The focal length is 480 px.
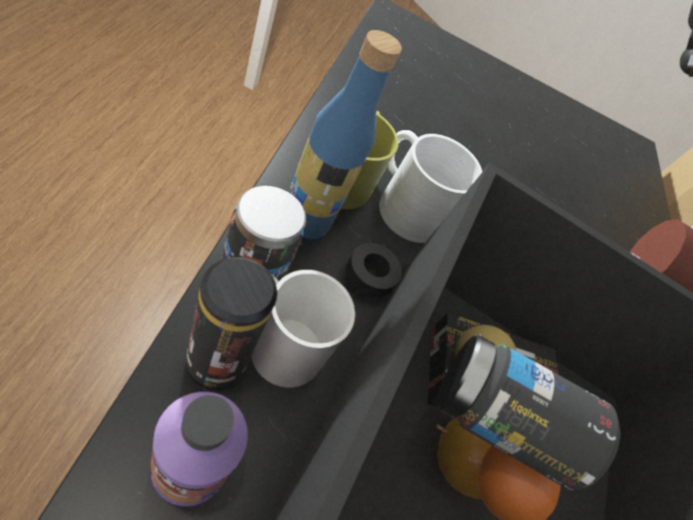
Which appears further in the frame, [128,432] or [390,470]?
[390,470]

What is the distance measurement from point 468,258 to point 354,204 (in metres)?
0.15

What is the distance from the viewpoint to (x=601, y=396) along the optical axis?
565 millimetres

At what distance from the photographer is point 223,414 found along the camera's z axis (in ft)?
0.96

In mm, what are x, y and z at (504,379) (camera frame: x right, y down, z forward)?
(100, 75, 307)

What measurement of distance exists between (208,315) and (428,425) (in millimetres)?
255

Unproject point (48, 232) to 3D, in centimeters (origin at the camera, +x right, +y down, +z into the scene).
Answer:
(-89.1, -8.2, 144.7)

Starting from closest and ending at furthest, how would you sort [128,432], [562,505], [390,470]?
[128,432] < [390,470] < [562,505]

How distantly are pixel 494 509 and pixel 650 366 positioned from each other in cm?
28.0

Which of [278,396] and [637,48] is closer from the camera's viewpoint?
[278,396]

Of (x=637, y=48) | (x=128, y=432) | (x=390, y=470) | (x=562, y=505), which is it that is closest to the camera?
(x=128, y=432)

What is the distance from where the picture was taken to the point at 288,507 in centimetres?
32.8

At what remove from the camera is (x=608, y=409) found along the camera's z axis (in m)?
0.31

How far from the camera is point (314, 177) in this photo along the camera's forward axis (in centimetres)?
47.8

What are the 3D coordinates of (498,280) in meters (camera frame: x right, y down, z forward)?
(0.166, 0.022, 0.530)

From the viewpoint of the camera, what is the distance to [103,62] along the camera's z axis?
1910mm

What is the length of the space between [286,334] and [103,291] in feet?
4.02

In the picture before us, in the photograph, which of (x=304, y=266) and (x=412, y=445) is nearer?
(x=412, y=445)

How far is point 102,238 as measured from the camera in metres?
1.50

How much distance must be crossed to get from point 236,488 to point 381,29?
2.580ft

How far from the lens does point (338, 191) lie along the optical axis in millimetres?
491

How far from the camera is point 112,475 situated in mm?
363

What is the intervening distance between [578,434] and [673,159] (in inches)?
102.35
